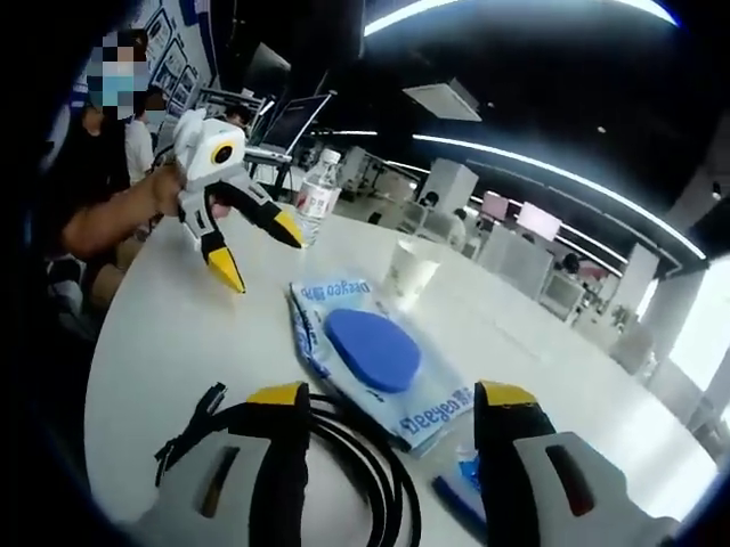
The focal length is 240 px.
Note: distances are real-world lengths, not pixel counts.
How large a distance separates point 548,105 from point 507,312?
3015 mm

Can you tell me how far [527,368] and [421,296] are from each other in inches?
8.89

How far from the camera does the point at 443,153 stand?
4.97m

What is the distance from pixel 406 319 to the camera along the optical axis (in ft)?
0.91

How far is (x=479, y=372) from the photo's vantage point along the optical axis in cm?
27.2

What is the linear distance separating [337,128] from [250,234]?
5786mm

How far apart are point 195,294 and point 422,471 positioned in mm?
253

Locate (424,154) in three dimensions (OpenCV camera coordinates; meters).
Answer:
(0.818, -2.864, 5.072)

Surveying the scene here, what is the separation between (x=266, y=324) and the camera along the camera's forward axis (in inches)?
8.04

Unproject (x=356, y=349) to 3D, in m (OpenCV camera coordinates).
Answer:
(-0.029, 0.063, 0.204)

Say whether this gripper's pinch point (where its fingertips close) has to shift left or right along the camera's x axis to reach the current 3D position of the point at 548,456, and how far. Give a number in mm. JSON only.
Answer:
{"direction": "right", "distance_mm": 34}

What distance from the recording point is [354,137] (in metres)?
4.95

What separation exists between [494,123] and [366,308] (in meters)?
4.20

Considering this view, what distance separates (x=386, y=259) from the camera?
55.2 centimetres

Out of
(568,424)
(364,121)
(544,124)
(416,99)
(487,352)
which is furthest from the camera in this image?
(364,121)

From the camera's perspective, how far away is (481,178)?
495.6 centimetres

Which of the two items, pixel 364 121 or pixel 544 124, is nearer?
pixel 544 124

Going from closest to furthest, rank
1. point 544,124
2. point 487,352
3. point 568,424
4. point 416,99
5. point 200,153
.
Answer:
1. point 200,153
2. point 568,424
3. point 487,352
4. point 544,124
5. point 416,99

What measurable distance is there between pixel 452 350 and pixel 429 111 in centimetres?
427.9

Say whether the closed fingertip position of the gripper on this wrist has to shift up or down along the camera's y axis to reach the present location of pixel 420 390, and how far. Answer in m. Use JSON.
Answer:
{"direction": "down", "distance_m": 0.036}

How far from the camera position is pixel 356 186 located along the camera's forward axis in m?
5.06

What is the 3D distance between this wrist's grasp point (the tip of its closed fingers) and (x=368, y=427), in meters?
0.06

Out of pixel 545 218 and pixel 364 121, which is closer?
pixel 545 218

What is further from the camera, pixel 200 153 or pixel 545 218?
pixel 545 218

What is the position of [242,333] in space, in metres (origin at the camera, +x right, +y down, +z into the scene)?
(-0.128, 0.049, 0.179)

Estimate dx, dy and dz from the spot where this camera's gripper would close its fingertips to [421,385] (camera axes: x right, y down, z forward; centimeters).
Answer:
(1.5, 3.5, 5.8)

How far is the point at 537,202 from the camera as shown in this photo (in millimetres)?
4396
